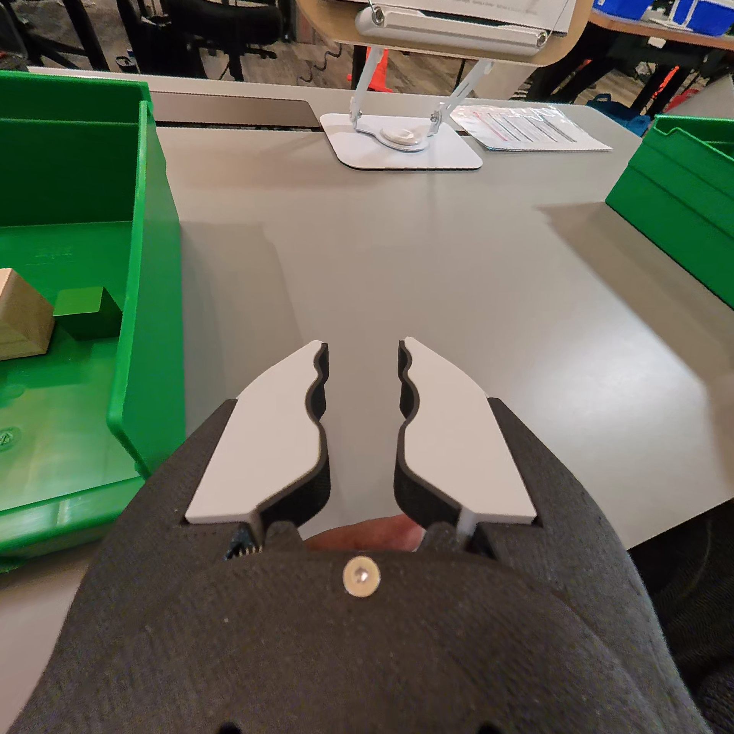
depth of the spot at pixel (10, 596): 144 millimetres.
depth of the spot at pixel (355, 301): 279 millimetres.
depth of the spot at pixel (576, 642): 43 millimetres.
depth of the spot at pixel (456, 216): 382 millimetres.
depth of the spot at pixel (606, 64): 2145 millimetres.
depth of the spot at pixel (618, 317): 319 millimetres.
